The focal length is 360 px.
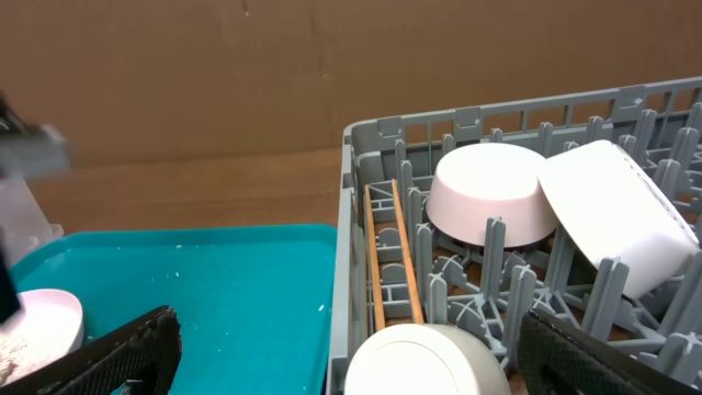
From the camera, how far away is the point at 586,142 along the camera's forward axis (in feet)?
1.342

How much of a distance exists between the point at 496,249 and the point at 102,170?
75.4 cm

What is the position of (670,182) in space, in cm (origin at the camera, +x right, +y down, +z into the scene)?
(25.7, -1.1, 28.1)

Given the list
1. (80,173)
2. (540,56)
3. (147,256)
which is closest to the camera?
(147,256)

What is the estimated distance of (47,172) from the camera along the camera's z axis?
0.777ft

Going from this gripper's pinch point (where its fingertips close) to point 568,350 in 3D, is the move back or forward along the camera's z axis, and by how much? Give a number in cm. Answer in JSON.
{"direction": "back", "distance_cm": 2.1}

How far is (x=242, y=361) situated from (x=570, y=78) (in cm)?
56.8

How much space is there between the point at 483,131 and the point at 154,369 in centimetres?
41.6

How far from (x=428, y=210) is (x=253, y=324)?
0.621 feet

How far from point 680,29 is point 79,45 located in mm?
916

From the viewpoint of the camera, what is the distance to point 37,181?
27.78 inches

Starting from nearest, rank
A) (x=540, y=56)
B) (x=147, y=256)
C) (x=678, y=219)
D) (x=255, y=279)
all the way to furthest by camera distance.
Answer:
(x=678, y=219), (x=255, y=279), (x=147, y=256), (x=540, y=56)

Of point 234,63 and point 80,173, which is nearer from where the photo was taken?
point 234,63

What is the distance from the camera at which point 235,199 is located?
52.5 centimetres

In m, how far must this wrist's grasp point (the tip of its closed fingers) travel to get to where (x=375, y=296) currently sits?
0.203

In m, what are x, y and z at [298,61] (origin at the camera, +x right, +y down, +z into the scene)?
(-0.078, -0.213, 0.565)

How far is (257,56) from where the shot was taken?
56.9 centimetres

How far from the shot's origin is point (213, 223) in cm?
47.5

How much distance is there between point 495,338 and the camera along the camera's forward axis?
26.3cm

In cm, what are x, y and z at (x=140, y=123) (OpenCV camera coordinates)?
(-38.9, -13.7, 66.5)

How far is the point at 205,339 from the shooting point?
308mm

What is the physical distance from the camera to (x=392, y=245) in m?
0.367

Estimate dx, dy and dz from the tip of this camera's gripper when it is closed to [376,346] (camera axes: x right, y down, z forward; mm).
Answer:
(12, 29, 56)

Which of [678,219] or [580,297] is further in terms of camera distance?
[580,297]

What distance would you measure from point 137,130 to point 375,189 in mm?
503

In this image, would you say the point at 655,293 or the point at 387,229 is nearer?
the point at 655,293

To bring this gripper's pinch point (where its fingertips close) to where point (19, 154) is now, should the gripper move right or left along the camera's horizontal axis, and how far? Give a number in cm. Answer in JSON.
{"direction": "left", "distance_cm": 20.3}
